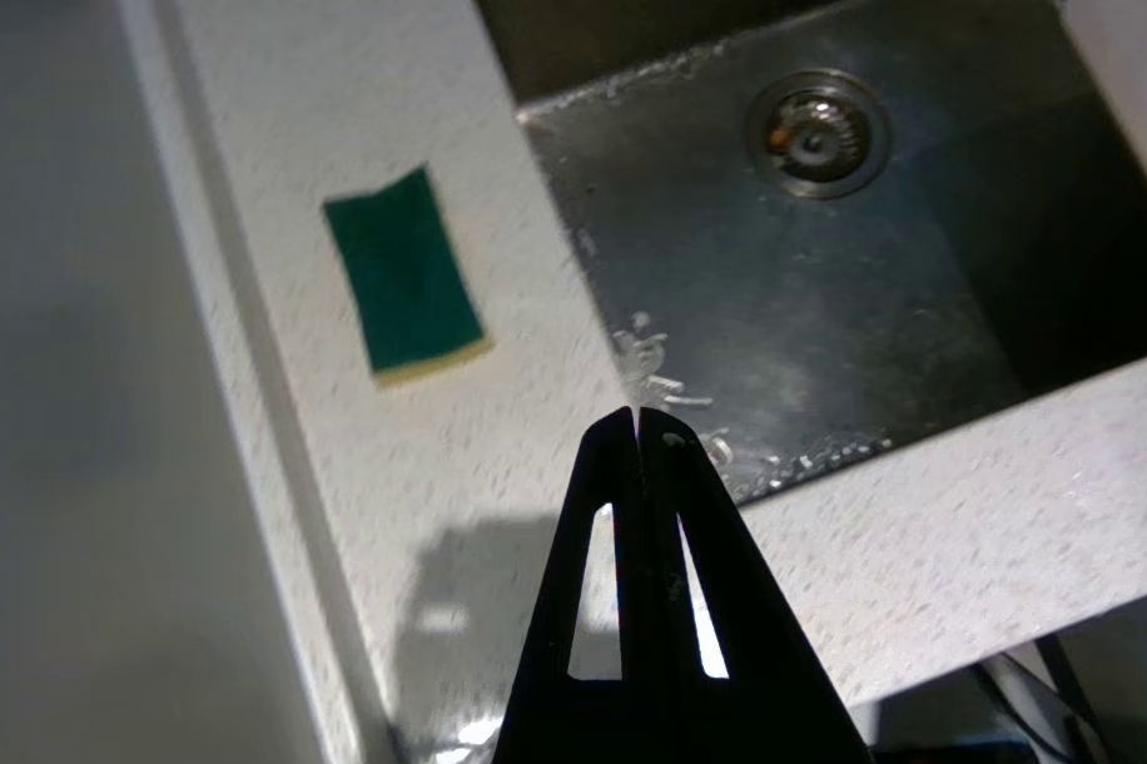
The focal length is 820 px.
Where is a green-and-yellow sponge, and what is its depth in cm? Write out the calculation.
Position in the image: (405, 274)
Edges: (350, 296), (456, 258)
Apparent span = sqrt((456 - 350)^2 + (296 - 258)^2) = 113 px
Actual span: about 5.7 cm
Distance = focal length * actual span / apparent span = 820 * 5.7 / 113 = 41.4 cm
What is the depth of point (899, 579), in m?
0.369
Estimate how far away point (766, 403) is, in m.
0.620
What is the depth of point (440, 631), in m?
0.372
